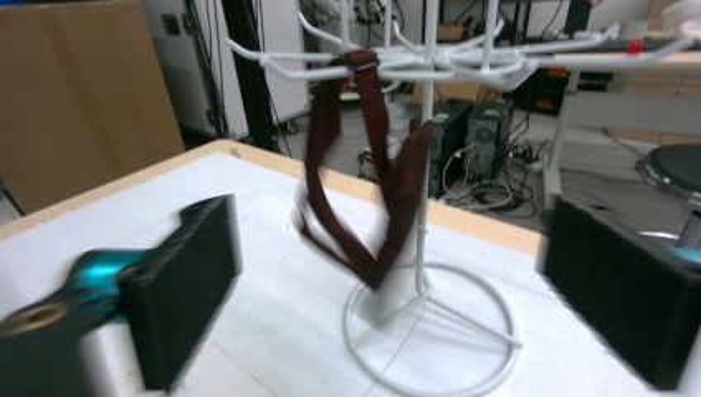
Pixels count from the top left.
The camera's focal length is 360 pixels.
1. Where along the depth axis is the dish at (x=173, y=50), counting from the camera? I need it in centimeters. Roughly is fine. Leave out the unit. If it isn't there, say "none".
none
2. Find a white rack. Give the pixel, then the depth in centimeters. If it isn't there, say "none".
(x=430, y=323), 29 centimeters
